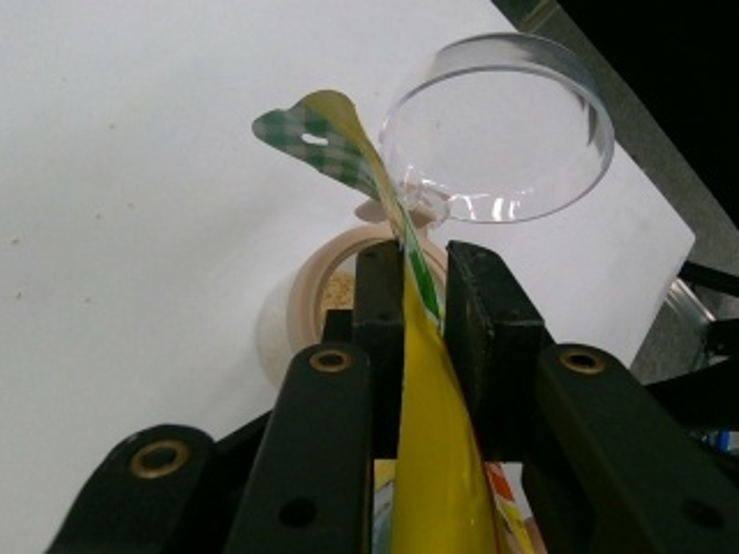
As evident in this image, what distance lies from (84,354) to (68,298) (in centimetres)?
2.8

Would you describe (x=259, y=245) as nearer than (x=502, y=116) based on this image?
No

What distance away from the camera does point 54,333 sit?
240 millimetres

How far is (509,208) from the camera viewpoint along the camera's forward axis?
0.205 meters

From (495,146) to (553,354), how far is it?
134 mm

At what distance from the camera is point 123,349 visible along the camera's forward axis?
250mm

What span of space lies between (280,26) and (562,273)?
10.18 inches

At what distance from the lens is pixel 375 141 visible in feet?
1.081

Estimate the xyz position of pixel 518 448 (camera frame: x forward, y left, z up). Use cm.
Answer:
(8.4, -2.5, -2.9)

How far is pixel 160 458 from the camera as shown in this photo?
0.061 m

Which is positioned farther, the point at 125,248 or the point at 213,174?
the point at 213,174

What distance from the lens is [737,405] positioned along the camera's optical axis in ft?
1.306

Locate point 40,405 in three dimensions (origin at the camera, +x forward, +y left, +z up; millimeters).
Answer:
(232, 152, -59)

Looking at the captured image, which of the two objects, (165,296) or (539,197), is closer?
(539,197)

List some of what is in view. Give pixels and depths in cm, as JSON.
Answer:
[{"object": "beige cup", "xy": [312, 303], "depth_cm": 19.6}, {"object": "yellow packet", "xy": [437, 451], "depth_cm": 7.6}]

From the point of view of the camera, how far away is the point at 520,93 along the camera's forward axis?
17.2 centimetres

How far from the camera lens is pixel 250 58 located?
30.7 cm
